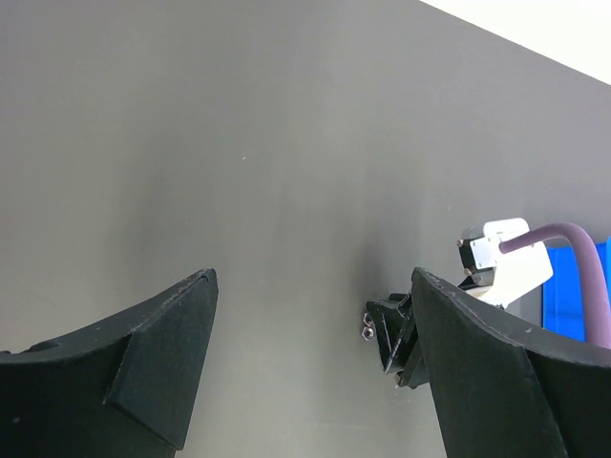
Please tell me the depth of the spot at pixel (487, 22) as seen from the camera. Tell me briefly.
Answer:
50.1 centimetres from the camera.
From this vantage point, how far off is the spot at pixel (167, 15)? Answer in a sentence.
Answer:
It's roughly 37.2 centimetres from the lens.
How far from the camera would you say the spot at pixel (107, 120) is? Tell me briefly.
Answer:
Depth: 33.9 centimetres.
